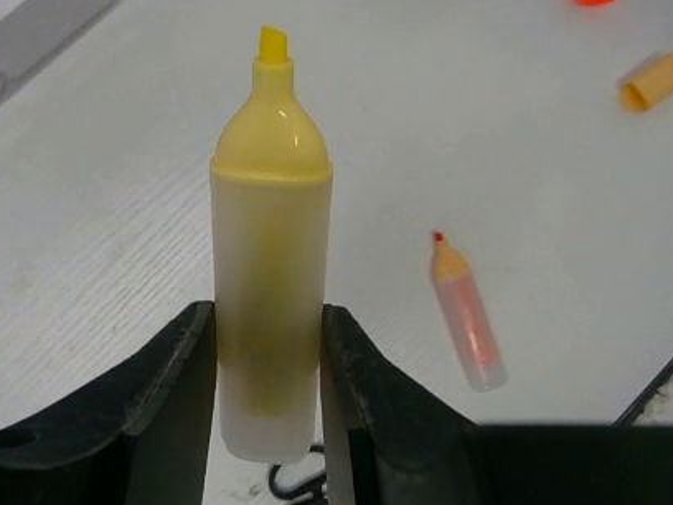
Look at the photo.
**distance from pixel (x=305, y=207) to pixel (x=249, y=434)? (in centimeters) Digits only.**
6.5

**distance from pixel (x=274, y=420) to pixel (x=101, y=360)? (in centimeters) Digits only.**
26.5

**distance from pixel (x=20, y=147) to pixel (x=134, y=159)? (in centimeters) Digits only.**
6.9

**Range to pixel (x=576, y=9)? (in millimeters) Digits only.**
445

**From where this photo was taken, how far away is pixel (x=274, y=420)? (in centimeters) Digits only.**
15.2

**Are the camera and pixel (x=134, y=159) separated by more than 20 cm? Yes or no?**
yes

